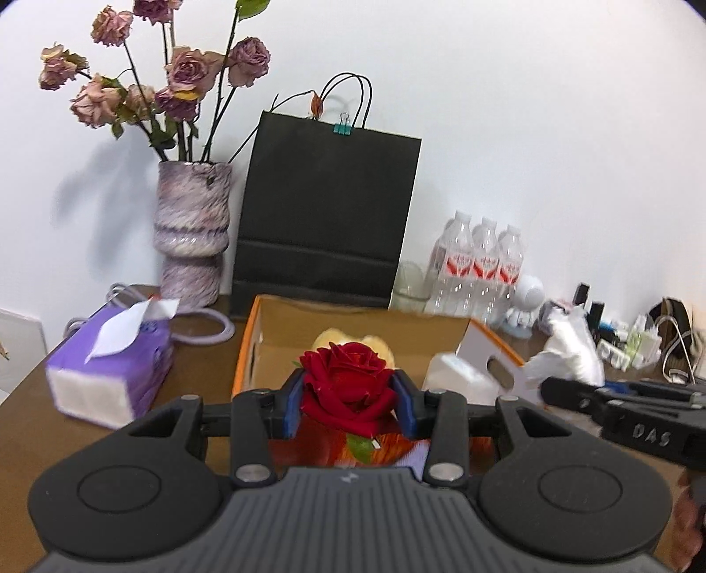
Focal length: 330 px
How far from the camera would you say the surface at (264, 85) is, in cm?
49.1 centimetres
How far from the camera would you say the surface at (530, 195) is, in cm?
62.6 centimetres
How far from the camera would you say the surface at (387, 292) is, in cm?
53.2 centimetres
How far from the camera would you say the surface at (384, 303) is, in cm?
53.8 centimetres
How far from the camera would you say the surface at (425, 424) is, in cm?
10.0 centimetres
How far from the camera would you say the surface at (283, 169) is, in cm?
45.5 centimetres
